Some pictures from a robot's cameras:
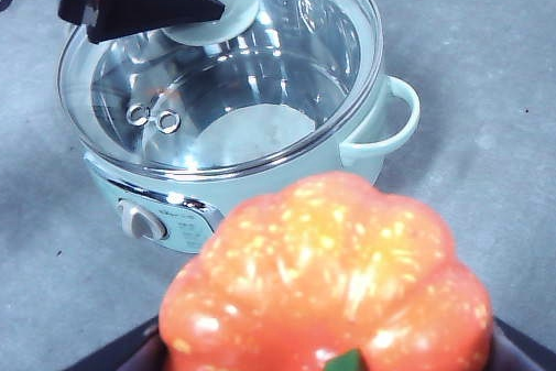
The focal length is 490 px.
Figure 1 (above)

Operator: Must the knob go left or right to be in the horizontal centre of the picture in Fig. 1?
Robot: right
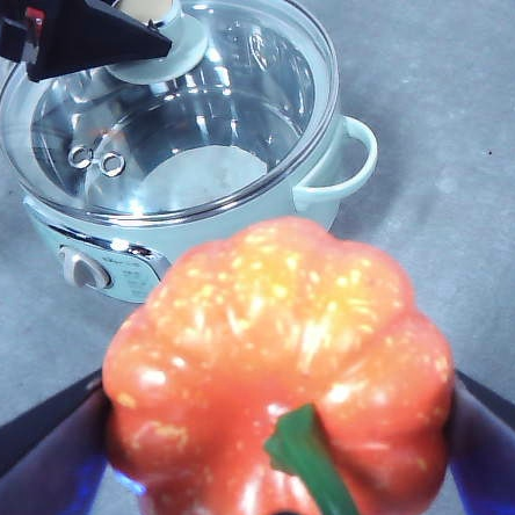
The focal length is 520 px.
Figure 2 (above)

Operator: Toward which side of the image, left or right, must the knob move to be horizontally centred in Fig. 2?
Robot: right
